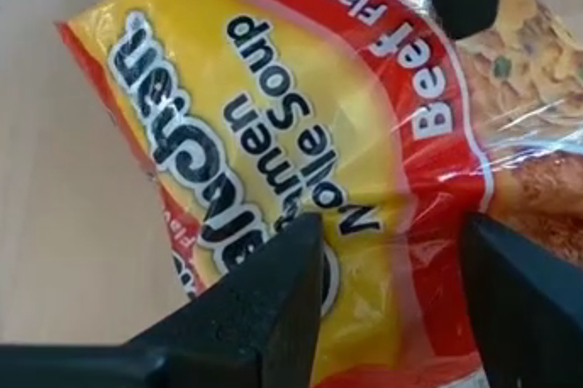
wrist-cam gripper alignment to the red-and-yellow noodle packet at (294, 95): 0.8 inches to the left, 1.0 inches up
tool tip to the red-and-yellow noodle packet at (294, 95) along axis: 0.4 inches
